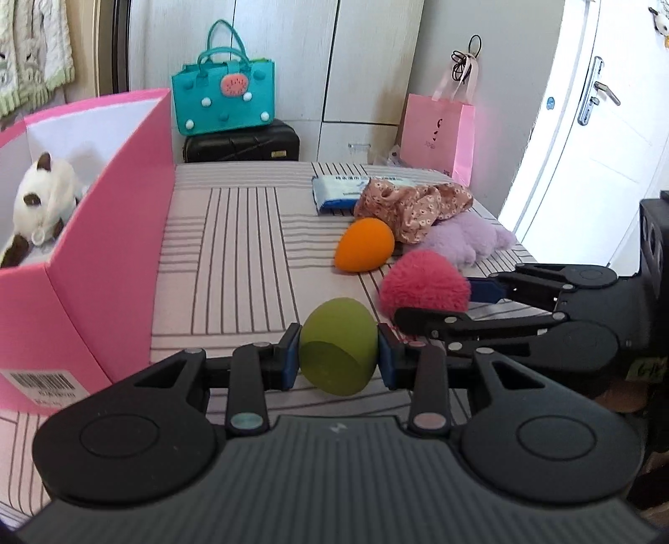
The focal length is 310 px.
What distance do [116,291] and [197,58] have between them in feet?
3.289

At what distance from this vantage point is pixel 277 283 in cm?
22.7

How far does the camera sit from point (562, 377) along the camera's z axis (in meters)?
0.098

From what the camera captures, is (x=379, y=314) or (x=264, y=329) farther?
(x=379, y=314)

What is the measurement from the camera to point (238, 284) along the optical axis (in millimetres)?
220

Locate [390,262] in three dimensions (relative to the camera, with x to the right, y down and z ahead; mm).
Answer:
(46, 4, 267)

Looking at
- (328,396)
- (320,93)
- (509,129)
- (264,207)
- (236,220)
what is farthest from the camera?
(320,93)

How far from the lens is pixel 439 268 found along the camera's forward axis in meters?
0.213

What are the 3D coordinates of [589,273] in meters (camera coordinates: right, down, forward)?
(0.174, 0.011, 0.162)

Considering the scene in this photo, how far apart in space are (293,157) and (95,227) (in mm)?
890

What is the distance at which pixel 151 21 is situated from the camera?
0.633m

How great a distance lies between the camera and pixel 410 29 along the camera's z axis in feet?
3.113

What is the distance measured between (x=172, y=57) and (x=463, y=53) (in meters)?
0.916

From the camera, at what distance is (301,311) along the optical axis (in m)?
0.210

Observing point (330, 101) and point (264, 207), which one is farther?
point (330, 101)

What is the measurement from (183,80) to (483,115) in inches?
33.83

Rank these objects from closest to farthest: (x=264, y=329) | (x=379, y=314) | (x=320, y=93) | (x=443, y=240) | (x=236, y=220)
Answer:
(x=264, y=329) → (x=379, y=314) → (x=443, y=240) → (x=236, y=220) → (x=320, y=93)

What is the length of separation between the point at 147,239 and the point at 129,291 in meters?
0.064

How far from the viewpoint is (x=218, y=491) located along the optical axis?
0.037 m

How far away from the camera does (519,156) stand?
68.5 cm

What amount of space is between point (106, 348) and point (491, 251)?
0.963 feet

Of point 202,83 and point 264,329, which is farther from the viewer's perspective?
point 202,83

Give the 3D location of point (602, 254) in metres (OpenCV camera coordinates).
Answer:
(1.210, -0.018, 1.038)
